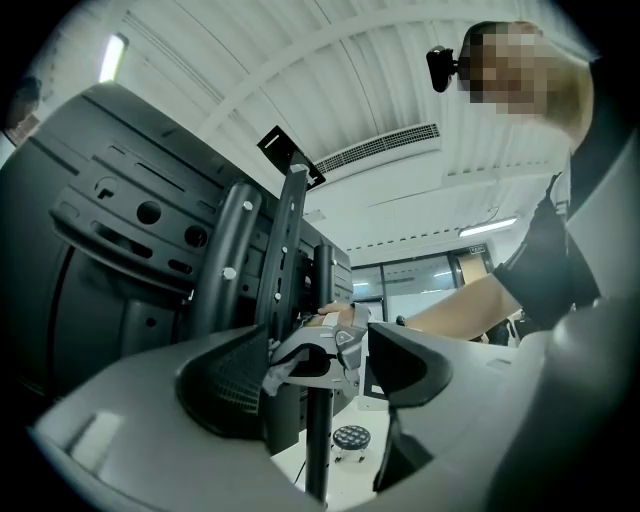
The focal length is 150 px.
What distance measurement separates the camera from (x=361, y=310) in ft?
0.68

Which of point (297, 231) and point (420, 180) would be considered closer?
point (297, 231)

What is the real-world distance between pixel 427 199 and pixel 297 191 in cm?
246.9

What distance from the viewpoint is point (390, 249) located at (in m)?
3.33

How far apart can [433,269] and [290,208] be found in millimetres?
3957

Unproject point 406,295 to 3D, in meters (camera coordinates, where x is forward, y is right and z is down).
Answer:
(3.178, 2.030, 0.991)

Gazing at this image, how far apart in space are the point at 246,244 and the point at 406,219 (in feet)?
9.62

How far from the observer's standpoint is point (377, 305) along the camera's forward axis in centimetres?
334.9

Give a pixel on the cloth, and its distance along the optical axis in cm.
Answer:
[272, 378], 15.9 cm

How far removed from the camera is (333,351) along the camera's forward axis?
166mm

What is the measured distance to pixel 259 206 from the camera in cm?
20.8

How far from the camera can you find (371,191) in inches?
62.06

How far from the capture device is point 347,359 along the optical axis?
13.6 centimetres

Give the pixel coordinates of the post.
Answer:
(317, 419)

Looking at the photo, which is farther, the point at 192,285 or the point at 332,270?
the point at 332,270

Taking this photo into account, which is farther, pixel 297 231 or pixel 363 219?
pixel 363 219

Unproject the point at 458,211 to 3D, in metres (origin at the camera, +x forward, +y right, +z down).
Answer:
(2.099, 2.497, -0.750)

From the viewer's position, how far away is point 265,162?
1.54 metres

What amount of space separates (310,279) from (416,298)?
143.66 inches
